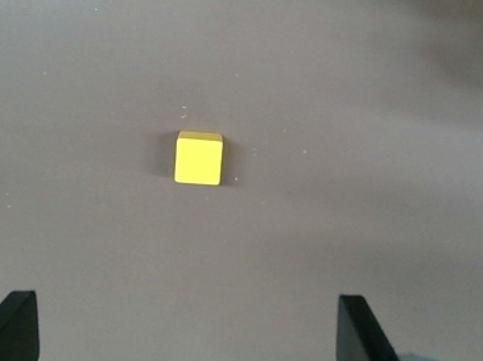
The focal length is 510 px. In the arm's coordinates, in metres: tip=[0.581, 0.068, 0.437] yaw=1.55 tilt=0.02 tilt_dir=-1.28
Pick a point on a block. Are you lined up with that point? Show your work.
Block: at (199, 158)
Going straight down, the gripper lands at: (222, 126)
Error right in the picture: about -0.023 m
Error up in the picture: about -0.029 m
Picture right, in the arm's axes = (cos(yaw), sin(yaw)) = (cos(1.55), sin(1.55)) = (0.021, 1.000)
Picture up, in the arm's axes = (-sin(yaw), cos(yaw)) = (-1.000, 0.021)
Move = error right * picture right + error up * picture up = -0.023 * (0.021, 1.000) + (-0.029) * (-1.000, 0.021) = (0.029, -0.024) m
Goal = tip + move = (0.581, 0.068) + (0.029, -0.024) = (0.610, 0.044) m
Distance to move = sqrt(0.029^2 + (-0.024)^2) = 0.038 m
Lined up (within 0.02 m)? 0.038 >= 0.02, so no
